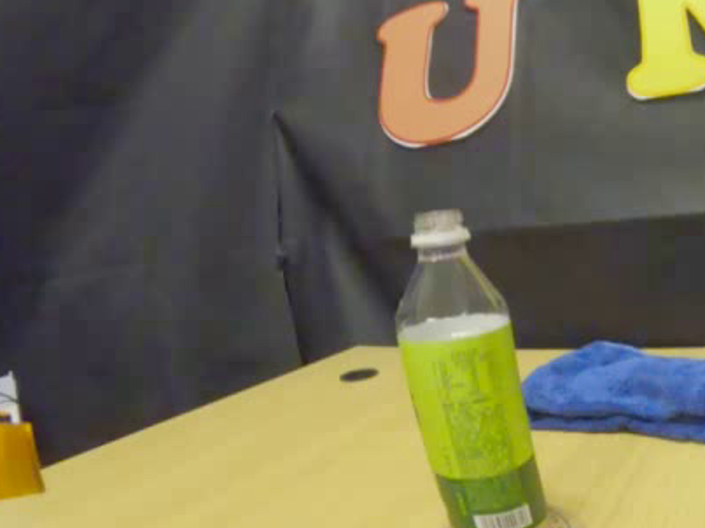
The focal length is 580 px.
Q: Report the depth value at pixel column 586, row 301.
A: That's 0.671 m.
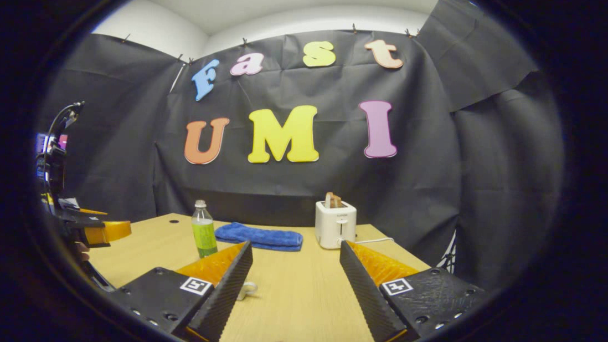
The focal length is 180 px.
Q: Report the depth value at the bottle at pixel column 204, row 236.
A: That's 0.377 m.
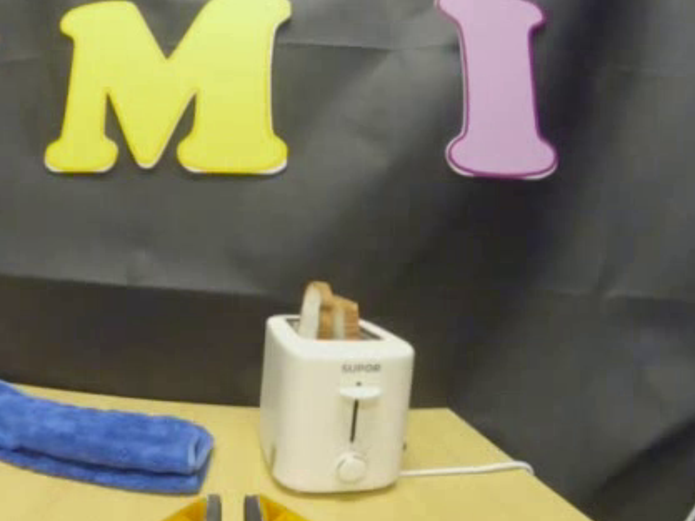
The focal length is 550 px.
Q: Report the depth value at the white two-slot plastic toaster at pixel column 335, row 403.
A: That's 0.460 m.
